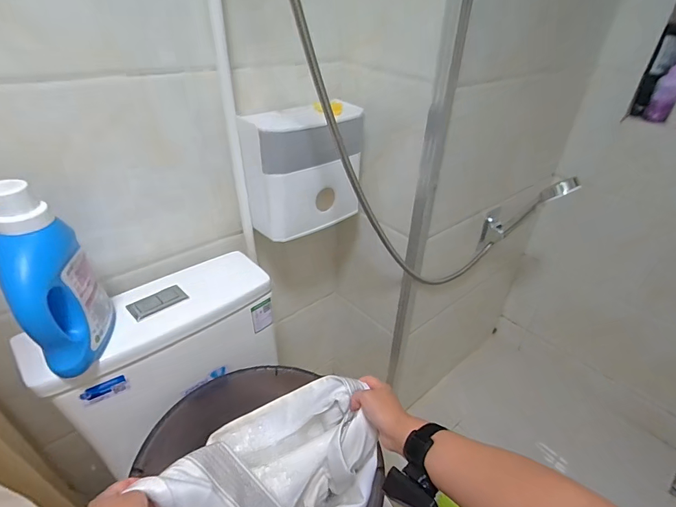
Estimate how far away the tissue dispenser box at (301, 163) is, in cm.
74.9
